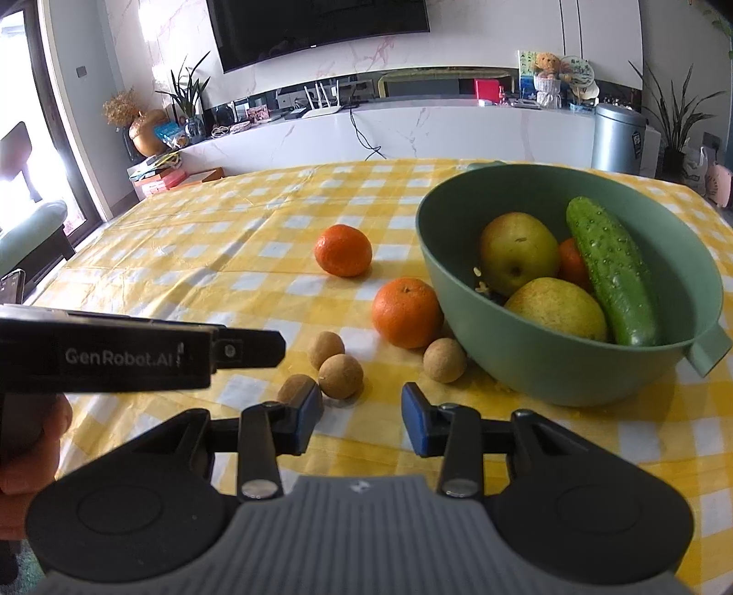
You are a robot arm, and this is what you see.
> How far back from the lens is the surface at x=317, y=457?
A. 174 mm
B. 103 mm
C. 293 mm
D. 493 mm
A.
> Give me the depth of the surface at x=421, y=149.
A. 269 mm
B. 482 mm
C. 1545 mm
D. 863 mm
C.
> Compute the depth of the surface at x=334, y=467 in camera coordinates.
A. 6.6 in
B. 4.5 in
A.
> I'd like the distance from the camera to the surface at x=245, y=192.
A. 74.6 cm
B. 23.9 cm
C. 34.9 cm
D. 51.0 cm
D.
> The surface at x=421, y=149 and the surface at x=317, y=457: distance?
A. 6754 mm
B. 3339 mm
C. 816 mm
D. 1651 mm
D.
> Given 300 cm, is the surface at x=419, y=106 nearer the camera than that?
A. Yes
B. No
A.
